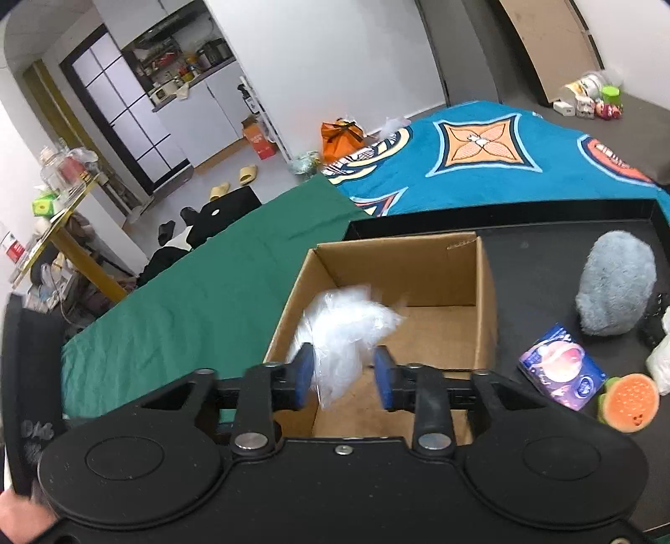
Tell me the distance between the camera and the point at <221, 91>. 1.95 m
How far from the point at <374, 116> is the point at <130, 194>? 2.48 m
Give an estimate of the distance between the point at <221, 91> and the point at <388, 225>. 2.29 m
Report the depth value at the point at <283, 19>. 0.98 m
